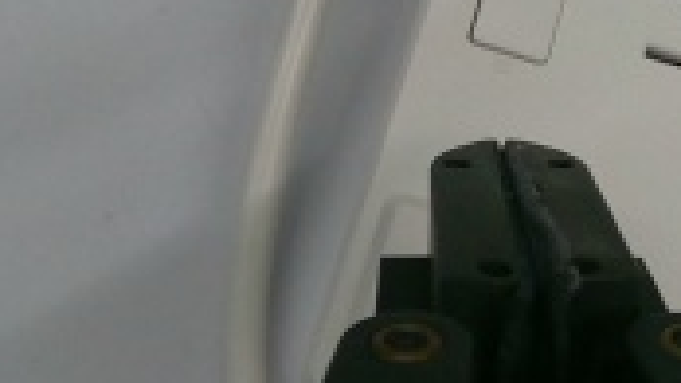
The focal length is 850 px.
How far away does the surface at (21, 115) sit from the point where this was shot? Report lengths in meters. Round it. Reply in plain English.
About 0.17 m from the camera.
Of the surface at (287, 44) and the surface at (581, 205), which is a longer way from the camera? Reply in plain English.
The surface at (287, 44) is further away.
Estimate the distance between the camera and the surface at (88, 60). Report lengths in meters. Round it. Reply in plain English.
0.17 m from the camera.
Camera distance of the surface at (455, 212)? Report lengths in meters. Round it. Reply in plain English.
It's roughly 0.09 m from the lens.
What's the distance to the surface at (201, 298) from the camera position? Report lengths in meters. Round it. Reply in plain English.
Estimated at 0.16 m.
